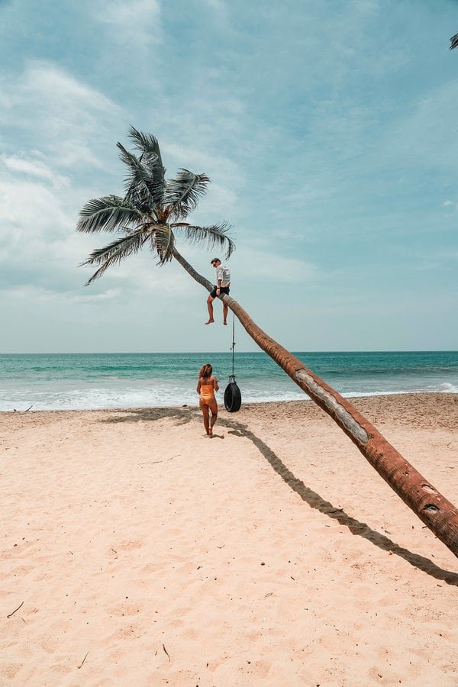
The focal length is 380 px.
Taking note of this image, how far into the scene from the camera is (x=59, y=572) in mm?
3994

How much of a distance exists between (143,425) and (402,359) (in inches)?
3018

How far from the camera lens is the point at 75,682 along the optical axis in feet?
8.68

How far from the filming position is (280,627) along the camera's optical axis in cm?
311

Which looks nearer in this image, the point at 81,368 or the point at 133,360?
the point at 81,368

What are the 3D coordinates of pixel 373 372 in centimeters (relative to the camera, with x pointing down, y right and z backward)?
(331, 1674, -4378)

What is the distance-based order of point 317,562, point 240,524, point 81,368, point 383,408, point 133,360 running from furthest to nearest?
point 133,360 > point 81,368 > point 383,408 > point 240,524 > point 317,562

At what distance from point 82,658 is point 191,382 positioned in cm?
2772

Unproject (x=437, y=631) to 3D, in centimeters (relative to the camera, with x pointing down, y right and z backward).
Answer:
(231, 167, -303)

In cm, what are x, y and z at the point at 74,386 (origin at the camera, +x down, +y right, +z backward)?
(307, -1101, -2695)

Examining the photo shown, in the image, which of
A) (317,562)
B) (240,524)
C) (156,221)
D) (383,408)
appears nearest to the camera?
(317,562)

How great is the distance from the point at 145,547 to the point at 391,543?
116 inches

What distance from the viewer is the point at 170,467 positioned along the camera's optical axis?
761 centimetres

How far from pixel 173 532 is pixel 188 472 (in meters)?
2.36

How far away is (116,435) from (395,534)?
792cm

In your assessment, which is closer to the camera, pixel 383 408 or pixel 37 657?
pixel 37 657

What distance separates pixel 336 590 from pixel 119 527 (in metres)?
2.84

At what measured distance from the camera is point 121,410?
15781mm

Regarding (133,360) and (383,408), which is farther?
(133,360)

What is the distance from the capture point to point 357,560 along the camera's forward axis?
414cm

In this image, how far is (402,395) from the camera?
1994 cm

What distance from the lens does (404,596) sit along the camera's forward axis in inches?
138

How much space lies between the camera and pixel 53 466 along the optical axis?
7.73m
